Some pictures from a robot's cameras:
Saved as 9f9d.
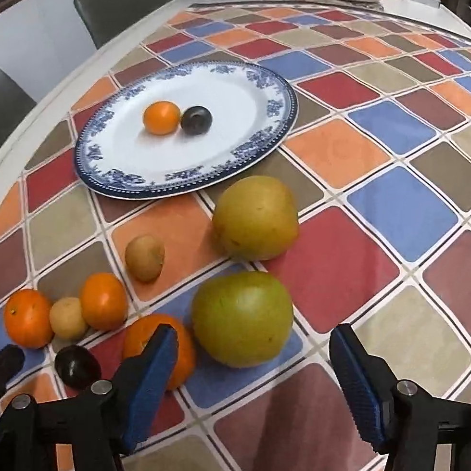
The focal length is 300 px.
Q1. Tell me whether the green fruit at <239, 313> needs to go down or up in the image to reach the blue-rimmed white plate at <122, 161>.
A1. Up

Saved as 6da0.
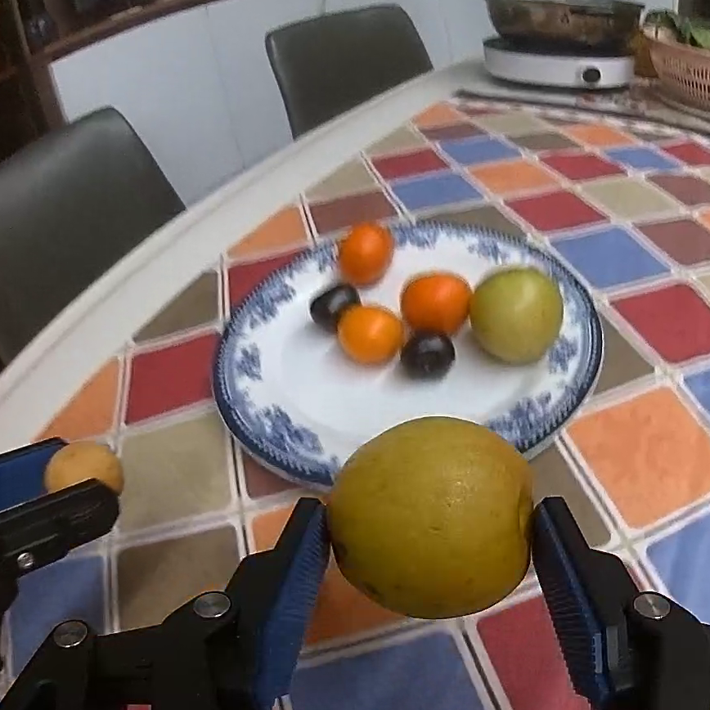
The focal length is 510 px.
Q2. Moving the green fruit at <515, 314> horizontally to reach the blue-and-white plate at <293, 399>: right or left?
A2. Left

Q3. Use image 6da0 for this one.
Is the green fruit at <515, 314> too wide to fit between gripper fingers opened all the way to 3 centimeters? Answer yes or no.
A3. Yes

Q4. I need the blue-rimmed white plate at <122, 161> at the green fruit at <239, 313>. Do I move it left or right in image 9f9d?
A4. Right

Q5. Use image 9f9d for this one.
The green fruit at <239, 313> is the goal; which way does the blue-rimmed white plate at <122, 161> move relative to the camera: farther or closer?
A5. Closer

